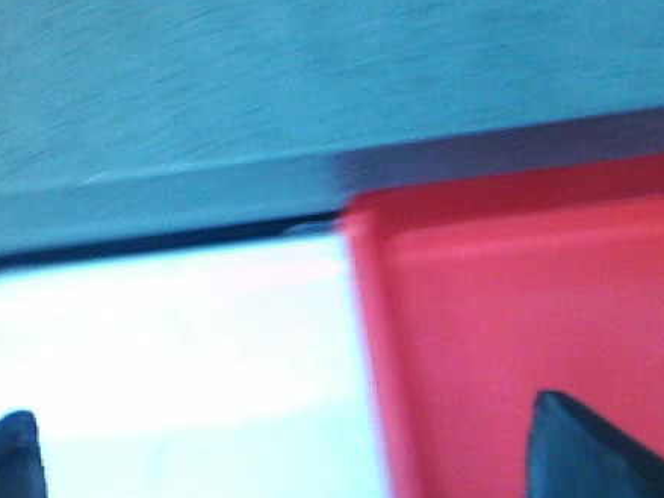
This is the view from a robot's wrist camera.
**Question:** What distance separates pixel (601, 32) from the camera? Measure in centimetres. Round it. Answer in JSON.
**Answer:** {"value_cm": 34}

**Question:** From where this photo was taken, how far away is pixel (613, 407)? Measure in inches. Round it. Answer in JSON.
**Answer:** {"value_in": 14}

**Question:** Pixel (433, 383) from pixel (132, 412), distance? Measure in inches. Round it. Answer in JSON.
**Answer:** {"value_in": 6}

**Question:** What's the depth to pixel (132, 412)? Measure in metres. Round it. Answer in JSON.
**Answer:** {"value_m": 0.38}

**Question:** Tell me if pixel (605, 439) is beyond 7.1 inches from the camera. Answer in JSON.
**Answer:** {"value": false}

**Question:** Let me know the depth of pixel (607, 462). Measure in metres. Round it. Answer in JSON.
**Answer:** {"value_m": 0.09}

